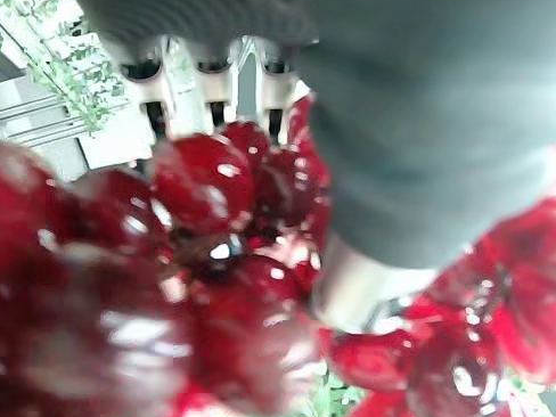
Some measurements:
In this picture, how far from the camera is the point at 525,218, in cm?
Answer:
9.8
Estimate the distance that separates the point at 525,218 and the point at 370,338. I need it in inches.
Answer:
2.0
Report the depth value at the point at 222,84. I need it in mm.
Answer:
141
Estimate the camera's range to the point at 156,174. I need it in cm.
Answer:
9.4
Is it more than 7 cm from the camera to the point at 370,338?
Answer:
Yes
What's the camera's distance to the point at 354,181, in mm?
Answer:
62
